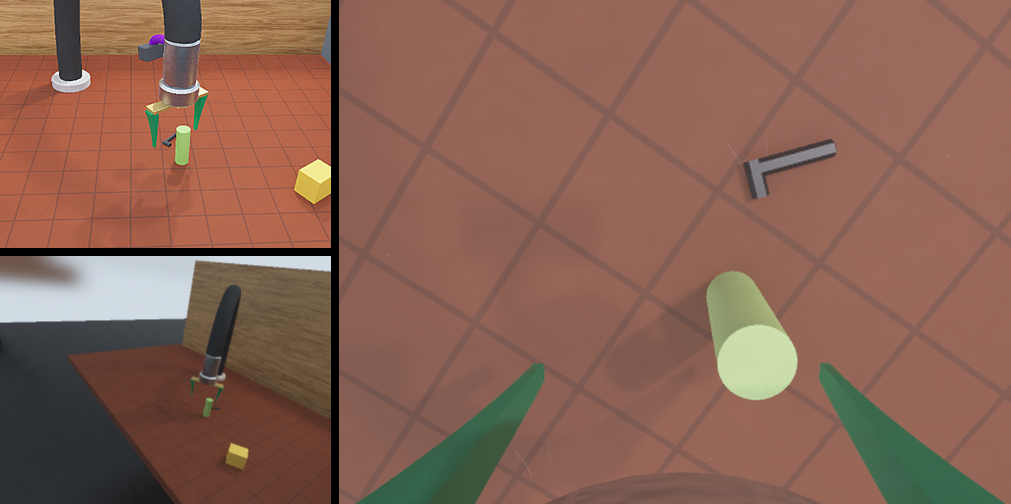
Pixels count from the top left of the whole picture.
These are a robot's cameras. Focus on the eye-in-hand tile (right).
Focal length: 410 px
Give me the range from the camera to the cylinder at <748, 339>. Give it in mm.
125

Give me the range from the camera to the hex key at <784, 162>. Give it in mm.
175

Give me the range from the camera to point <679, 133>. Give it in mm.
181

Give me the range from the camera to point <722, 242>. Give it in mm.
190

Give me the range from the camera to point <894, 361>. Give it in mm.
199

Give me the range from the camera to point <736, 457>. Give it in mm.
211

